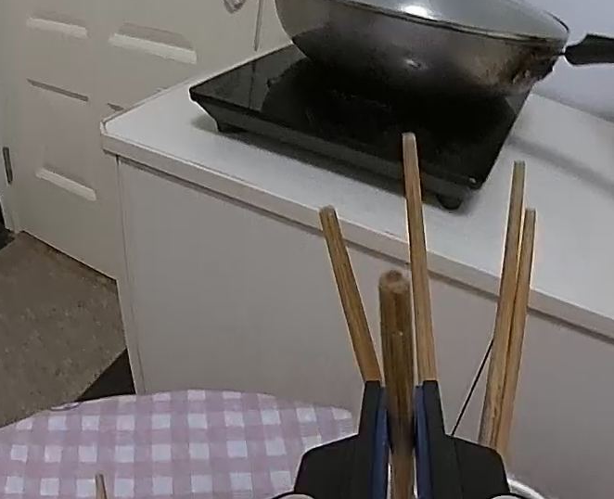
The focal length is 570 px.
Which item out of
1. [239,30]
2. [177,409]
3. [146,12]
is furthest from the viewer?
[146,12]

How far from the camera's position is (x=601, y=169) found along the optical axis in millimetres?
590

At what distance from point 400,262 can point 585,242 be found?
17.0cm

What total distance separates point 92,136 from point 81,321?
45.6cm

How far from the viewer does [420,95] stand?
0.518m

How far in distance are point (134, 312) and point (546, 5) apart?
678 millimetres

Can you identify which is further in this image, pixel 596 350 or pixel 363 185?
pixel 363 185

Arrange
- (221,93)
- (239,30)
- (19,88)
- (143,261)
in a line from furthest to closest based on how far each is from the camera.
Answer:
(19,88) → (239,30) → (143,261) → (221,93)

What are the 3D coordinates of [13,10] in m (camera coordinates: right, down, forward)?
(-0.758, -0.586, 1.217)

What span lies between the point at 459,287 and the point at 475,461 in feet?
1.137

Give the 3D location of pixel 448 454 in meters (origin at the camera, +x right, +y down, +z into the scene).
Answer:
(0.023, 0.035, 0.091)

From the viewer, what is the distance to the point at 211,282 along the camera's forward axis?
1.787 ft

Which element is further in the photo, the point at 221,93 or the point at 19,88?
the point at 19,88

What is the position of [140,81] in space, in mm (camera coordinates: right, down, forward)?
(-355, -346, 1131)

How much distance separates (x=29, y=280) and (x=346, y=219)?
1315 millimetres

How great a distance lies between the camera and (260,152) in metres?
0.516

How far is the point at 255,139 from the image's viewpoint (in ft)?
1.759

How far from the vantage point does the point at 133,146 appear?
509 millimetres

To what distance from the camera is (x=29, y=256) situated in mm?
1555

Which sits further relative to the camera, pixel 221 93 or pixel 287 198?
pixel 221 93

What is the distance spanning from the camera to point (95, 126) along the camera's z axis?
1.262 m

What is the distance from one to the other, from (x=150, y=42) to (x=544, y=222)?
887 mm

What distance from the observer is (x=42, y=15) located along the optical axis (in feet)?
3.864
